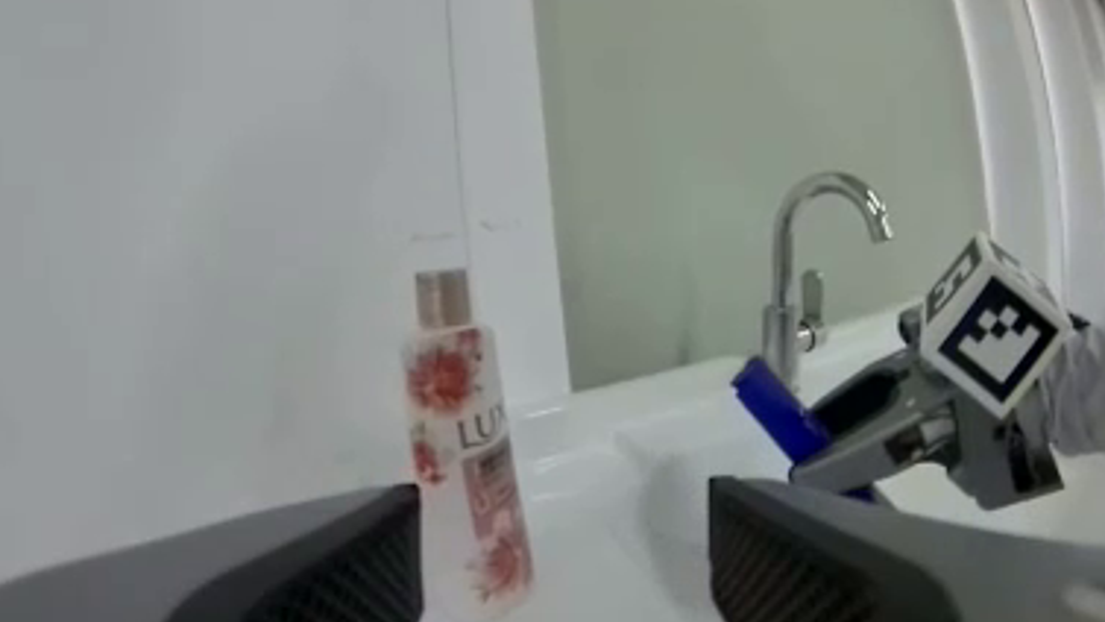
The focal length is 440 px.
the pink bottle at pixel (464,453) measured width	2.2 inches
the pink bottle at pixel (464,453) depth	8.8 inches
